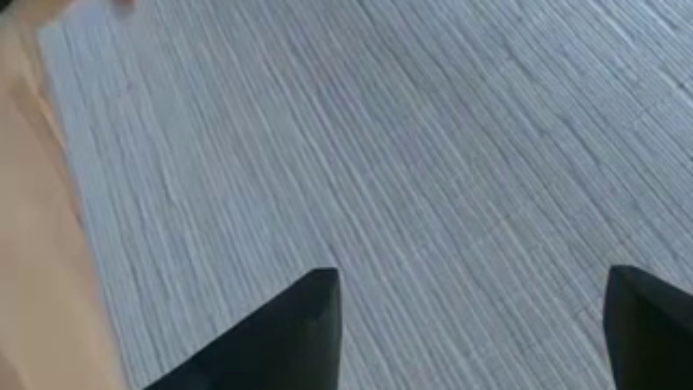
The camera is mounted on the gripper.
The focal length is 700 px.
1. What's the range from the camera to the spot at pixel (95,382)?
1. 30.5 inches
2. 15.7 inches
2
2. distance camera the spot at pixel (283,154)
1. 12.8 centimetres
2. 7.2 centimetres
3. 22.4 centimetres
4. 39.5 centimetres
4
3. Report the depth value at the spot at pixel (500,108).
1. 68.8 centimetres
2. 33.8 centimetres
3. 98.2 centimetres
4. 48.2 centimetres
2
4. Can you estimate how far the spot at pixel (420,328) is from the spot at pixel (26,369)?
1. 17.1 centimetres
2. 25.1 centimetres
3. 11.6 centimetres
2
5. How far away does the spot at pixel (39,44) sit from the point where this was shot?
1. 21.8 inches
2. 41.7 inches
1
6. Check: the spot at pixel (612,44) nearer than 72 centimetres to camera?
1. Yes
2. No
1
